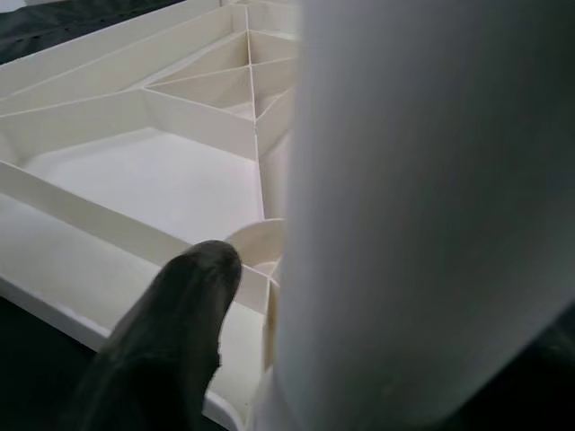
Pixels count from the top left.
> How far does the camera sit from the spot at (422,27)? Reply in plain English.
From where the picture was taken, the spot at (422,27) is about 0.088 metres away.
> Compared with the spot at (538,92), is the spot at (69,225) closer to the camera?
No.
> Tell me how far into the scene the spot at (398,147) sits, measured from the camera. Reply in plain English.
Relative to the camera, the spot at (398,147) sits at a depth of 0.100 metres.
> What distance is the spot at (568,156) from the camera at? Reply in plain English.
The scene depth at the spot at (568,156) is 0.085 metres.
> For this image, determine the depth of the spot at (530,184). Reply in plain English.
The range from the camera to the spot at (530,184) is 0.087 metres.
> Quick one: depth of the spot at (516,62)? Reply in plain English.
The spot at (516,62) sits 0.081 metres from the camera.
> Compute the norm of the vector from the spot at (69,225) to the spot at (538,92). Reply in plain English.
The actual distance between the spot at (69,225) and the spot at (538,92) is close to 0.227 metres.
> What's the straight distance from the spot at (422,27) over to the spot at (568,156)? Reply in plain English.
The segment joining the spot at (422,27) and the spot at (568,156) has a length of 0.046 metres.
